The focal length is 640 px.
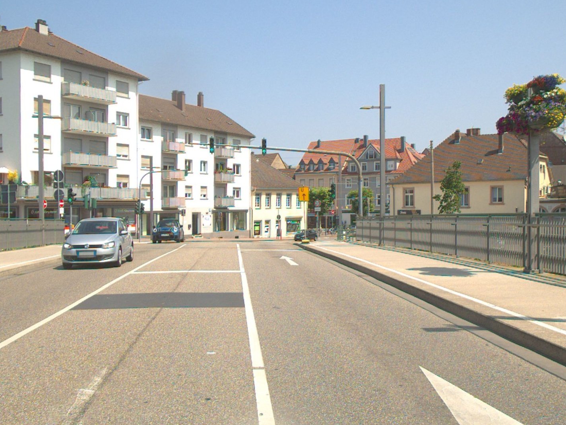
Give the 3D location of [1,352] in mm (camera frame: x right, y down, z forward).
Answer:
(-3131, 1479, 7143)

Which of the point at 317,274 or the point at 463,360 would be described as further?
the point at 317,274

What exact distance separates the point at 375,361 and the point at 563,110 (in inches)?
358

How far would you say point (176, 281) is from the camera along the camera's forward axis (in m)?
14.3

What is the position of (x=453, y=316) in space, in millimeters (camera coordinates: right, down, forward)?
(2594, 1511, 9754)

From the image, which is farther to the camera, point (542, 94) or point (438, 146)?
point (438, 146)

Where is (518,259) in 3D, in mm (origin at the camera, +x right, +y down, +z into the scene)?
(5650, 1067, 15395)

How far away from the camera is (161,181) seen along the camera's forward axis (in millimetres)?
67899

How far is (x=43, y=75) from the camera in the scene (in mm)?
53763

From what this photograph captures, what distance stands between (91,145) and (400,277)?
48.8m

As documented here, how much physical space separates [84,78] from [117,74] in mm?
4160

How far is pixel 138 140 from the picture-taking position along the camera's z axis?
63.1 metres

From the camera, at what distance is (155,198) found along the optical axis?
67.1 metres

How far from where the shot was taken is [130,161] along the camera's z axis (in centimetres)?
6228

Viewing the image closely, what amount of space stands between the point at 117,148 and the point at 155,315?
5370 centimetres

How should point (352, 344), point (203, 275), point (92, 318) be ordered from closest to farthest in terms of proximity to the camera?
point (352, 344) < point (92, 318) < point (203, 275)

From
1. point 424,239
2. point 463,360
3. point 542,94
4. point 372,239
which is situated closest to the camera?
point 463,360

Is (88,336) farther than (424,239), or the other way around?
(424,239)

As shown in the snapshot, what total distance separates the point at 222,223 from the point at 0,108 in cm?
3230

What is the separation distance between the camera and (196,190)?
2876 inches

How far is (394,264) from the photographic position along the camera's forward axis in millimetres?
17371

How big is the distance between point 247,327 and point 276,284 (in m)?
5.31

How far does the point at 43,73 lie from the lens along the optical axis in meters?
53.7
